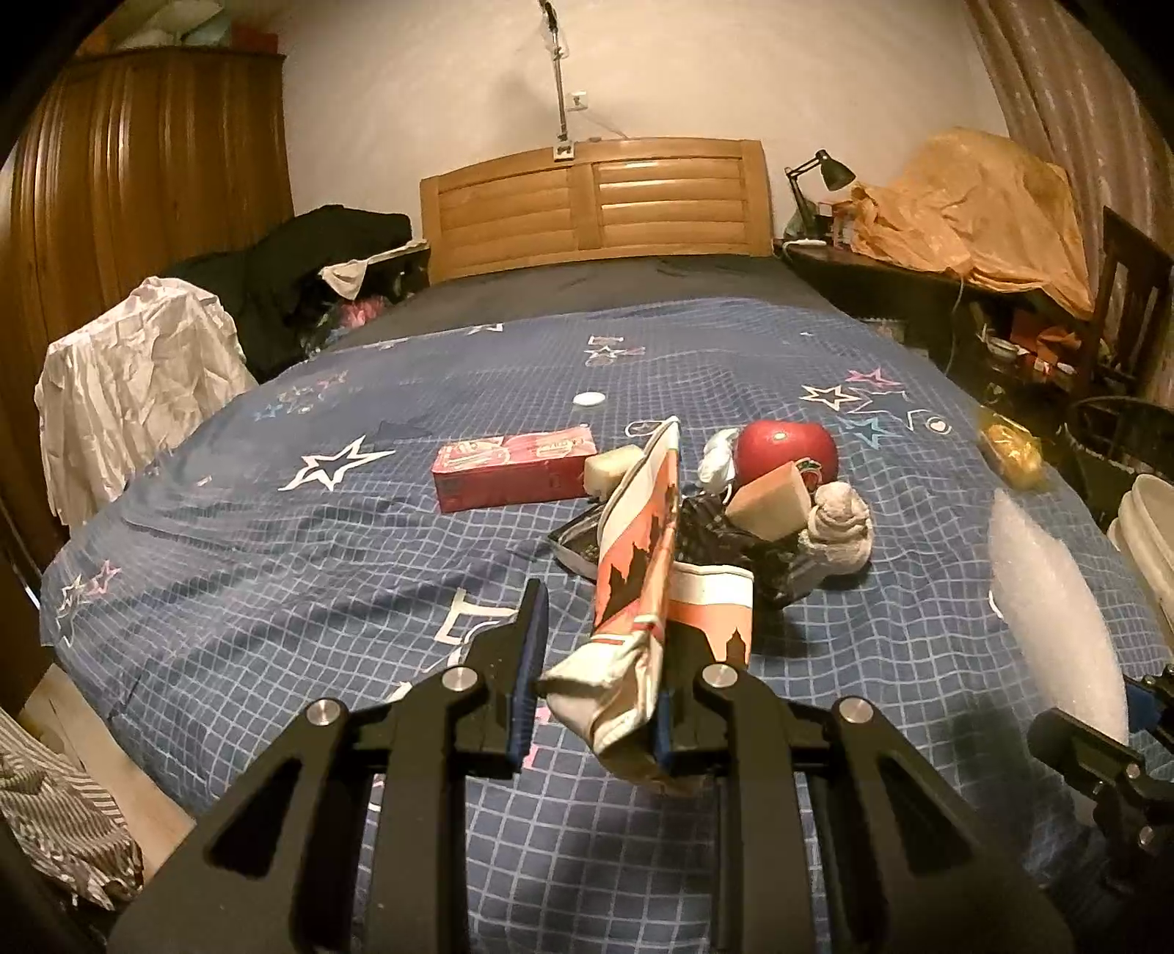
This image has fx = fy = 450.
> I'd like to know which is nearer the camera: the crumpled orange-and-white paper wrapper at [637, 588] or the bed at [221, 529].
The crumpled orange-and-white paper wrapper.
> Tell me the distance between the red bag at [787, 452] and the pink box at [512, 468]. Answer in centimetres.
20.4 centimetres.
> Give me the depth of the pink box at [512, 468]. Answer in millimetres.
345 millimetres.
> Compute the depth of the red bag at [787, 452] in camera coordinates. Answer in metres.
0.287 metres.
